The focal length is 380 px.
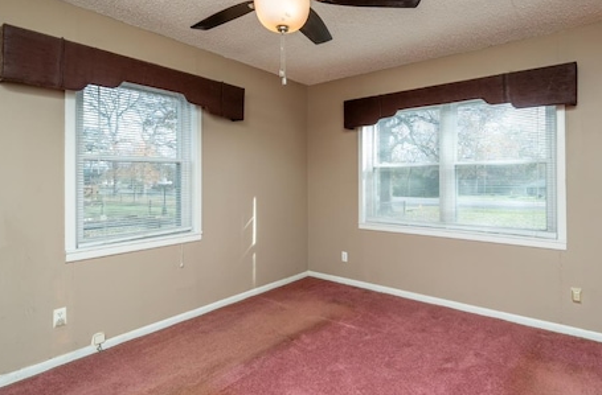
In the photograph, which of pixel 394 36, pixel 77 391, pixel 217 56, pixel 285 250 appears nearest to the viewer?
pixel 77 391

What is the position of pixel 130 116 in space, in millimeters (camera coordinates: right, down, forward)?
(-1325, -644, 3034)

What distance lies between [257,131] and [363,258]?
1.79 metres

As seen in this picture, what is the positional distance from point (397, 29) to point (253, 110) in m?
1.70

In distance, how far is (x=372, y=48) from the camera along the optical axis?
10.6 ft

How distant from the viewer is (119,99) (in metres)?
2.96

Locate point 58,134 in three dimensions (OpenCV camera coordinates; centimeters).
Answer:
(-161, -44, 264)

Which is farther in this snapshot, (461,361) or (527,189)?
(527,189)

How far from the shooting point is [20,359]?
8.40ft

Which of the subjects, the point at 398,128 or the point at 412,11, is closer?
the point at 412,11

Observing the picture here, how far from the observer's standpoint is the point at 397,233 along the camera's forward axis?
3.88 m

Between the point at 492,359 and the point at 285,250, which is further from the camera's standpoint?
the point at 285,250

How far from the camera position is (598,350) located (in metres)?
2.60

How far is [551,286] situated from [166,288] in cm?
312

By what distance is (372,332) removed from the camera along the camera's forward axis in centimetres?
306

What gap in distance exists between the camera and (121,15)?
2.76 metres

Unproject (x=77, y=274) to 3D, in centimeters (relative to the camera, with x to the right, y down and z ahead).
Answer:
(-153, 52, 279)

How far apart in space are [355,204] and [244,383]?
2.27 metres

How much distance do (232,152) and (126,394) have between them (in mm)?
2111

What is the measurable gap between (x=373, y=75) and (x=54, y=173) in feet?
9.81

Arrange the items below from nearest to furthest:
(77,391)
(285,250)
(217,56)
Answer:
(77,391), (217,56), (285,250)

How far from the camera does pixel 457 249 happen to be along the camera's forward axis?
3.45 m

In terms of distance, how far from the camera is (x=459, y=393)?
2.23 m
